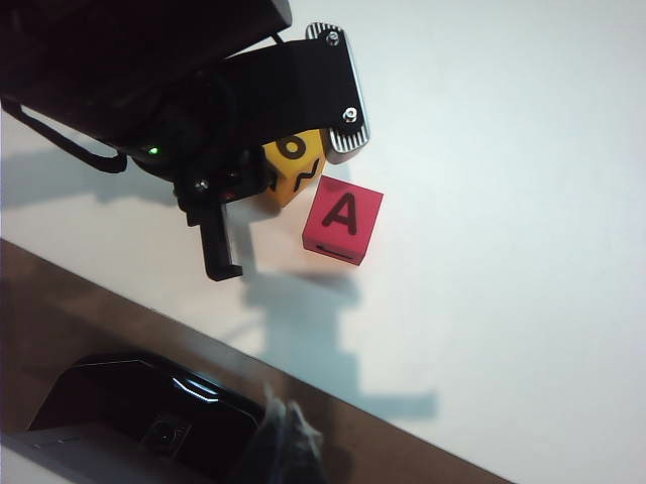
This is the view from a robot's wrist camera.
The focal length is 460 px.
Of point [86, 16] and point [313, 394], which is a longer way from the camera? point [313, 394]
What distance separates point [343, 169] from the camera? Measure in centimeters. 41
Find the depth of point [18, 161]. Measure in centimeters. 40
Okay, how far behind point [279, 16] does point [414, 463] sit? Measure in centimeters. 91
